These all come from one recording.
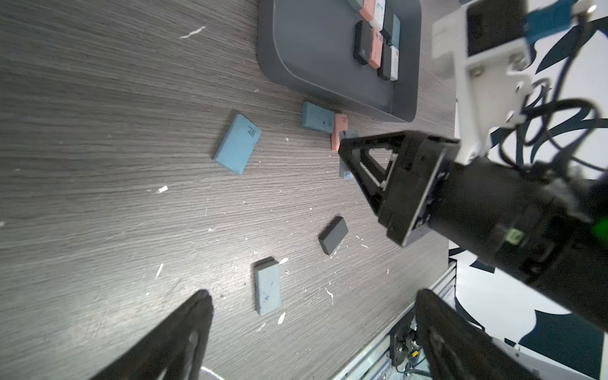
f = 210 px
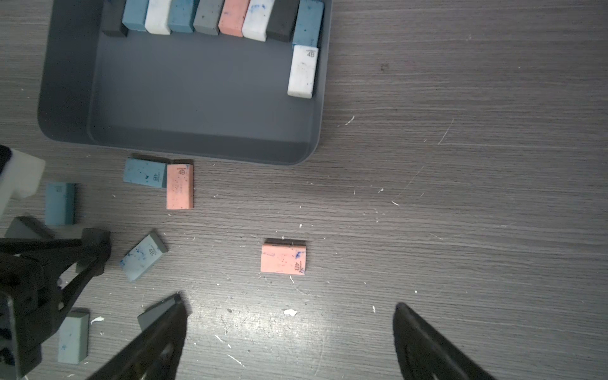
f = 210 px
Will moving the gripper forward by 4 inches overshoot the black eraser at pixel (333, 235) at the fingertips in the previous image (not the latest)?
no
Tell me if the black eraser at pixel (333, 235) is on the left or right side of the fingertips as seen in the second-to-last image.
right
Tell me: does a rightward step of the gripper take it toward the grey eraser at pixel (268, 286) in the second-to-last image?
no
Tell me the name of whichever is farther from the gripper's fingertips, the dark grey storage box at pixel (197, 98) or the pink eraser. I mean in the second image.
the dark grey storage box
